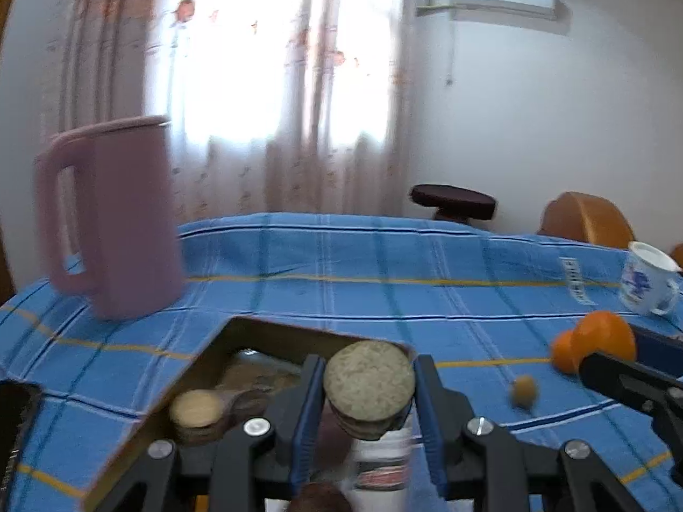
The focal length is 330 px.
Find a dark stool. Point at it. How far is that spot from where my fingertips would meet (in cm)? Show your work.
Where the fingertips would meet: pixel (367, 367), depth ≈ 13.1 cm
Dark stool: pixel (457, 204), depth ≈ 203.5 cm
Forward = object depth − fingertip depth = 203.5 − 13.1 = 190.4 cm
Right of the fingertips ≈ 57.6 cm
Down from the fingertips ≈ -53.8 cm
Total distance = √(forward² + right² + down²) = √(190.4² + 57.6² + (-53.8)²) = 206.1 cm
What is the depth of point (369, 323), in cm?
34.1
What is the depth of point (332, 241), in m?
0.436
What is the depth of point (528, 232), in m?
2.362
